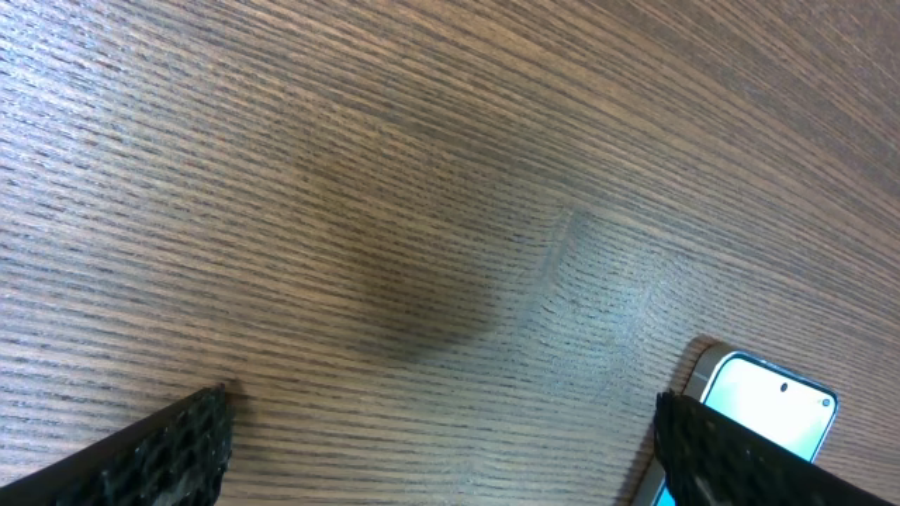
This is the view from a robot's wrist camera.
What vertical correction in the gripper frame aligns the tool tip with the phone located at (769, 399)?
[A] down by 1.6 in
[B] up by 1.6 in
[A]
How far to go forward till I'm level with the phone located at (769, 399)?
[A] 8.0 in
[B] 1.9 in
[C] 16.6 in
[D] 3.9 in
[B]
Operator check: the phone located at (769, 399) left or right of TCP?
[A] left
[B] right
[B]
